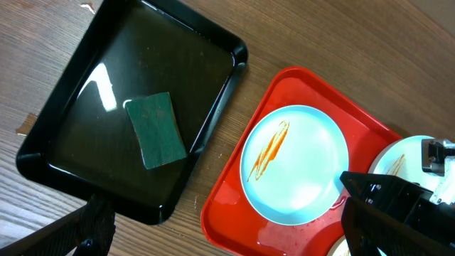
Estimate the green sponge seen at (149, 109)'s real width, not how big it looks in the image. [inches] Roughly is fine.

About 2 inches across.

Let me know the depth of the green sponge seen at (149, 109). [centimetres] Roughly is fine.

About 29 centimetres from the camera.

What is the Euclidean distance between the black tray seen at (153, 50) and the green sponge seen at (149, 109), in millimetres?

It's about 90 millimetres.

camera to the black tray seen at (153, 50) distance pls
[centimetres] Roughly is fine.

Roughly 32 centimetres from the viewpoint.

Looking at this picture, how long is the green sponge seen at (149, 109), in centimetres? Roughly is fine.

Approximately 9 centimetres.

